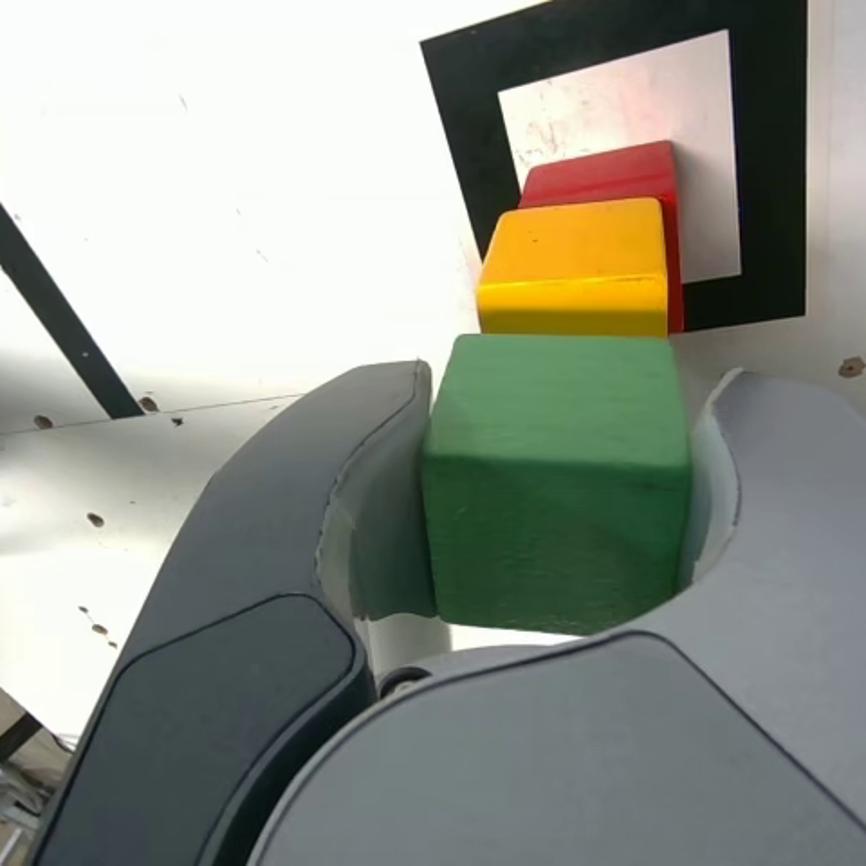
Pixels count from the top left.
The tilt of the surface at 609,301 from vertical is 70°.
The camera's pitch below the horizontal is 48°.
